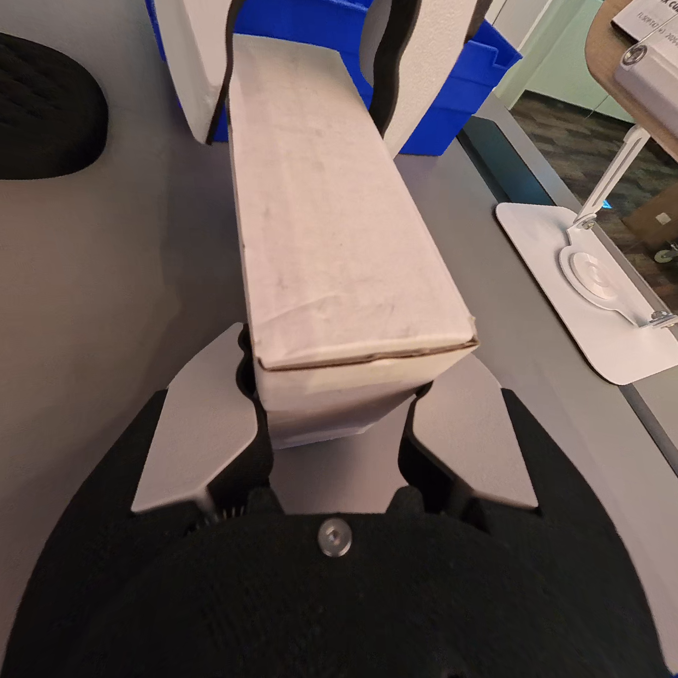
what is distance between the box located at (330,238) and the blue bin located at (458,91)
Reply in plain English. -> Roughly 0.313 m.
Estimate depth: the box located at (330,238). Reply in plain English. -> Looks like 0.071 m.
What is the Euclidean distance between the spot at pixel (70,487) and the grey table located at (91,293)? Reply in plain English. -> roughly 0.099 m
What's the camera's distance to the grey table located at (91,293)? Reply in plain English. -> Its depth is about 0.158 m.
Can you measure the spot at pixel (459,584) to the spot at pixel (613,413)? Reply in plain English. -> That's roughly 0.294 m.
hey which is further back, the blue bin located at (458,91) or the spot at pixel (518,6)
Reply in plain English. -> I think the spot at pixel (518,6).
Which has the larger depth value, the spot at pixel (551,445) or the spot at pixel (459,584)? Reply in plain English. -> the spot at pixel (551,445)
